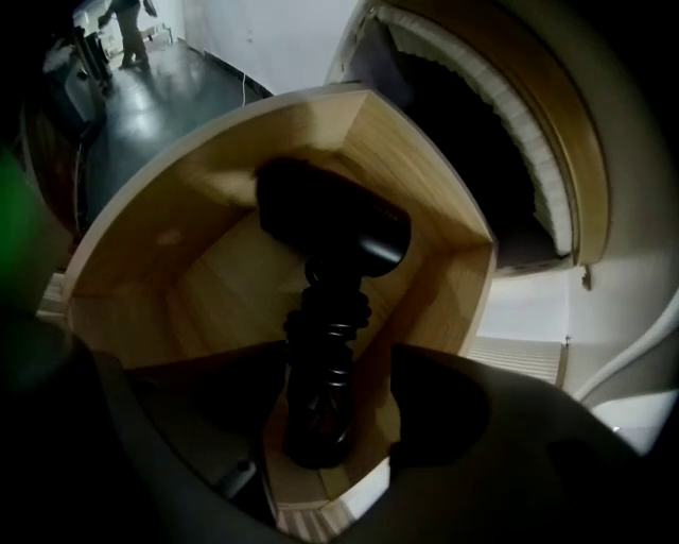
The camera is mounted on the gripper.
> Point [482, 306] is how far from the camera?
approx. 10.2 centimeters
